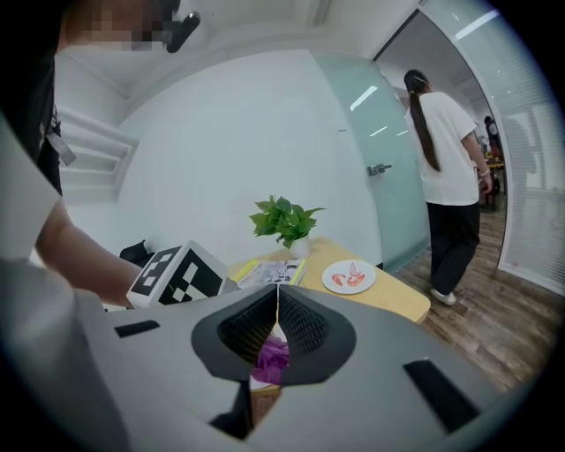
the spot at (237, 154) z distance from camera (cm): 90.8
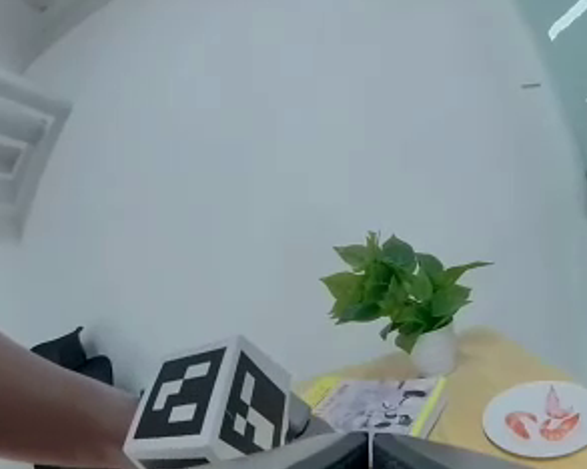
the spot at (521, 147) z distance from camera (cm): 84.9
